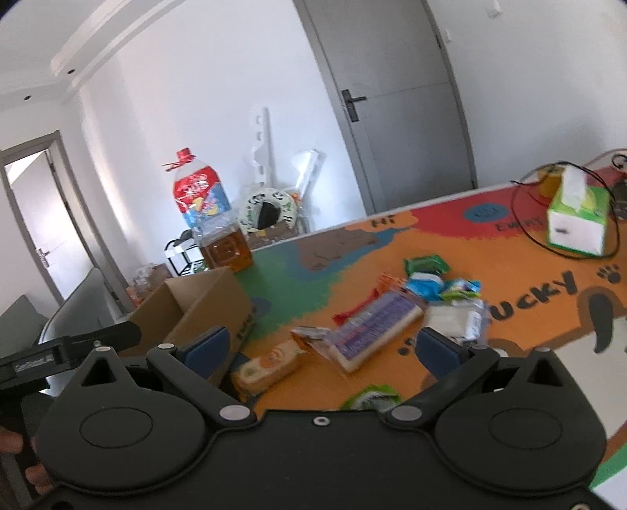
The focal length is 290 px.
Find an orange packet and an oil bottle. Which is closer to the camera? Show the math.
Orange packet: at (266, 367), depth ≈ 31.5 cm
Oil bottle: at (213, 219), depth ≈ 58.7 cm
Comparison: 31.5 < 58.7
Closer to the camera: orange packet
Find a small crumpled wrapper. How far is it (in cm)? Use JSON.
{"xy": [311, 335], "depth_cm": 34.6}
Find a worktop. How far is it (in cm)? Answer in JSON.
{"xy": [489, 251], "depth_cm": 39.9}
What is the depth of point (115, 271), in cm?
237.0
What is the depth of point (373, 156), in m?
1.923
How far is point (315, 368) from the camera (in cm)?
32.2
